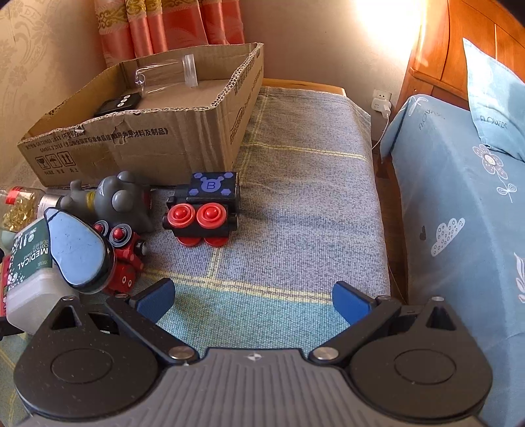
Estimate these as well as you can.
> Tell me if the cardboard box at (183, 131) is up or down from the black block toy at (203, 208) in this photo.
up
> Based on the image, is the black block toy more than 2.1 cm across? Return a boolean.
true
